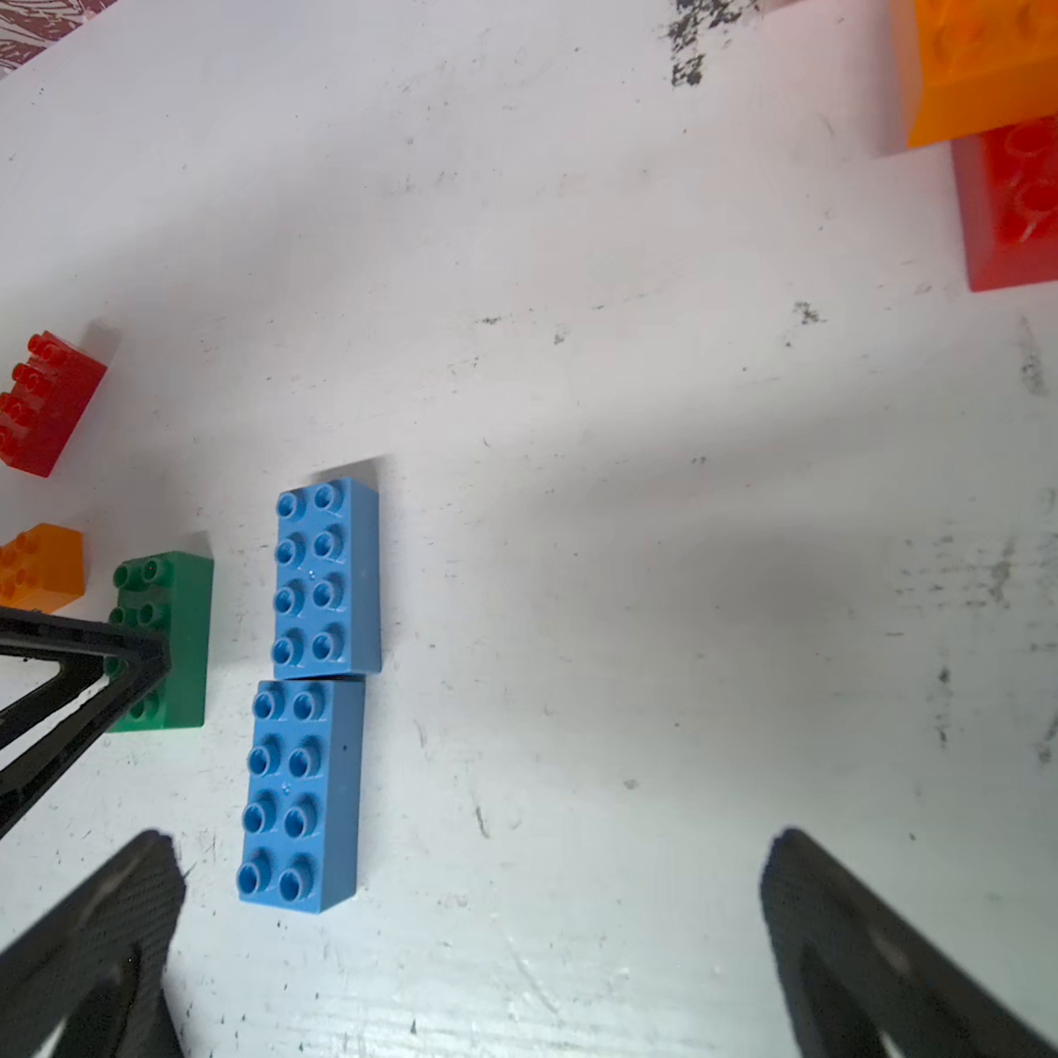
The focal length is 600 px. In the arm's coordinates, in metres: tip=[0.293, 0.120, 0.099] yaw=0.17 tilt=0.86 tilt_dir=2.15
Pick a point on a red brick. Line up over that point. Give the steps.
Red brick: at (45, 404)
Spot straight below the gripper: (601, 801)
Error right in the picture ≈ -0.264 m
Error up in the picture ≈ 0.158 m
Picture right, in the arm's axes = (cos(yaw), sin(yaw)) = (cos(0.17), sin(0.17)) = (0.986, 0.169)
Picture up, in the arm's axes = (-sin(yaw), cos(yaw)) = (-0.169, 0.986)
Move = error right * picture right + error up * picture up = -0.264 * (0.986, 0.169) + 0.158 * (-0.169, 0.986) = (-0.287, 0.111) m
Target = tip + move = (0.293, 0.120) + (-0.287, 0.111) = (0.006, 0.231) m
Length of the move = sqrt((-0.287)^2 + 0.111^2) = 0.308 m
Already lined up (within 0.02 m)? 0.308 >= 0.02, so no
